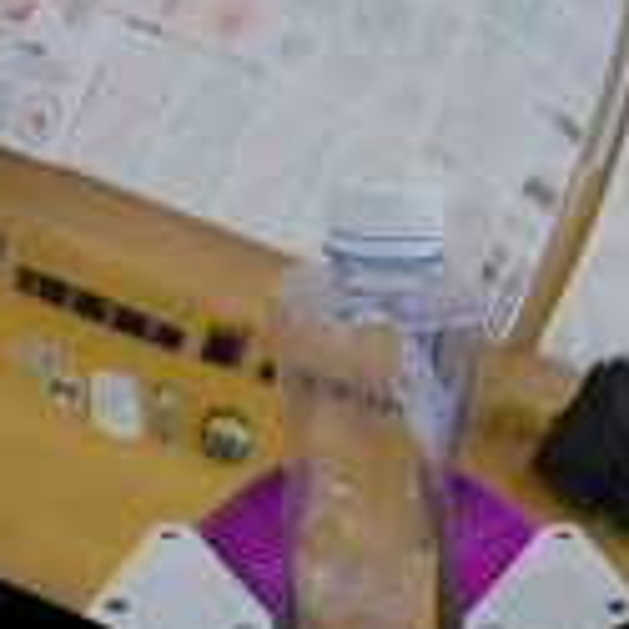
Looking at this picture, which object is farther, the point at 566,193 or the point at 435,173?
the point at 566,193

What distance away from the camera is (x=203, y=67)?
54.9cm

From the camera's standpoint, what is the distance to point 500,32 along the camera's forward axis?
59.8 centimetres

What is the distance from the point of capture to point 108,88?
52.6 centimetres

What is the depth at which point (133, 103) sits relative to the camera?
543 millimetres

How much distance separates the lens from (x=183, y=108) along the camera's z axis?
56.3 cm

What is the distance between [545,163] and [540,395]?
50.5 centimetres

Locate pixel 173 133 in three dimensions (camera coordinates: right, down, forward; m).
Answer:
(-0.208, -0.255, 0.571)

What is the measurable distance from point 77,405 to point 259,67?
1.652 feet

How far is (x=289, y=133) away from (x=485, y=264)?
0.406 metres

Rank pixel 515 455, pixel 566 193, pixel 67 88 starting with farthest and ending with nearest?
pixel 515 455, pixel 566 193, pixel 67 88

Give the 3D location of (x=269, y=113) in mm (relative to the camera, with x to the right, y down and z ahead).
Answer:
(-71, -289, 589)

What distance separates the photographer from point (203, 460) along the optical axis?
0.433 m

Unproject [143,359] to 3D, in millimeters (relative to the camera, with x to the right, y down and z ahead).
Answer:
(-238, 63, 576)

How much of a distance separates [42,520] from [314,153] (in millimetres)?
575

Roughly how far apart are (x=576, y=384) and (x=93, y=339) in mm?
988

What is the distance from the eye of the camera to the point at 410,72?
1.974 ft

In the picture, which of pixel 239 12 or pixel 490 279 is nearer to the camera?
pixel 239 12

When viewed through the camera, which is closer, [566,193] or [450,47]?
[450,47]

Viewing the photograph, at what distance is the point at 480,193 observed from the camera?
0.691m

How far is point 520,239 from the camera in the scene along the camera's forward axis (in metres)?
0.735

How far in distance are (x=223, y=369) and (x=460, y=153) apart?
1.677 feet

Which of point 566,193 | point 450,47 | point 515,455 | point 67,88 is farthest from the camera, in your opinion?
point 515,455
